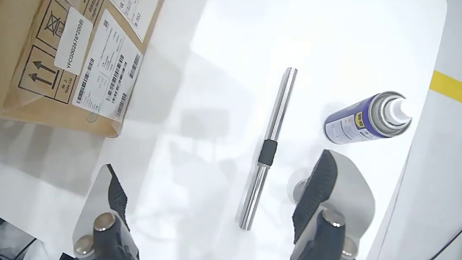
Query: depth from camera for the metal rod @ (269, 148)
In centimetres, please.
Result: Its depth is about 26.4 cm.
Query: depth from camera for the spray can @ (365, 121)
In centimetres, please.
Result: Its depth is about 19.2 cm.
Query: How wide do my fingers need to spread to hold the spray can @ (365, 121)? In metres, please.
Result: It measures about 0.040 m.
